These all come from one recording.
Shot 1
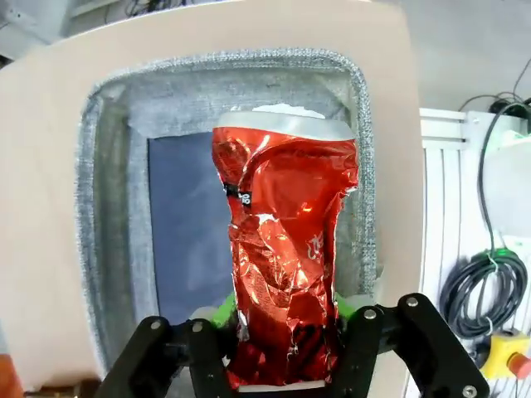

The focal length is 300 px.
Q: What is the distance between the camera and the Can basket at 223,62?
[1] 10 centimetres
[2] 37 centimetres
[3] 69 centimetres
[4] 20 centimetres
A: [4]
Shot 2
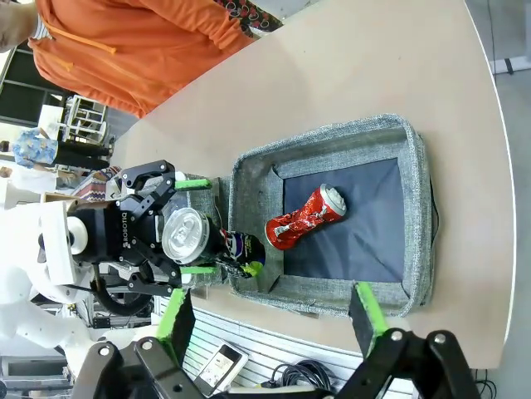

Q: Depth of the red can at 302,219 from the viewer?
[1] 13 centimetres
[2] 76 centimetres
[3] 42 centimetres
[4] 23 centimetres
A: [3]
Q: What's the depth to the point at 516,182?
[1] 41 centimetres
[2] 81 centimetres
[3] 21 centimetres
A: [2]
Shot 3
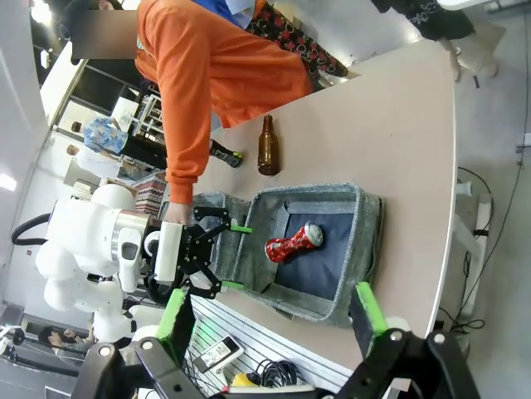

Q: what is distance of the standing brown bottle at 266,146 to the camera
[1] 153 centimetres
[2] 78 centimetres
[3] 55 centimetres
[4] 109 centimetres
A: [2]
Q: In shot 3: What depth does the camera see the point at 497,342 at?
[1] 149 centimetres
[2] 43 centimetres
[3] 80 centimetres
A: [3]
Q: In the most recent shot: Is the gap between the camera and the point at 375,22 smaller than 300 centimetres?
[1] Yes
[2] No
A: [1]
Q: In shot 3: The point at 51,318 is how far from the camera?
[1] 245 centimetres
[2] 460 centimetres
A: [2]
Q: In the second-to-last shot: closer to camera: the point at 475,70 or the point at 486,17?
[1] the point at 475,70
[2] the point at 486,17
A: [1]
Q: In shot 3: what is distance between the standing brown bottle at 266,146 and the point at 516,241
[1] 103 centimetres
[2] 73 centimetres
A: [1]
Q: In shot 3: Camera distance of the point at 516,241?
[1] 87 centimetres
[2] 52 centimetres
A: [1]
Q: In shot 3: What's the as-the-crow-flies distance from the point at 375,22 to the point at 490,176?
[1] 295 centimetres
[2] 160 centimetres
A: [2]
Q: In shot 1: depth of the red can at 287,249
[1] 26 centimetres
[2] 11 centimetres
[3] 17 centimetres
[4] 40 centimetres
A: [2]
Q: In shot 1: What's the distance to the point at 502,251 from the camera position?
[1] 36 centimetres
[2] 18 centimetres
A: [1]
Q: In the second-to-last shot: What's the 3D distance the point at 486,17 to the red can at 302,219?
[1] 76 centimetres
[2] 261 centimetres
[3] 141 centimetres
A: [3]
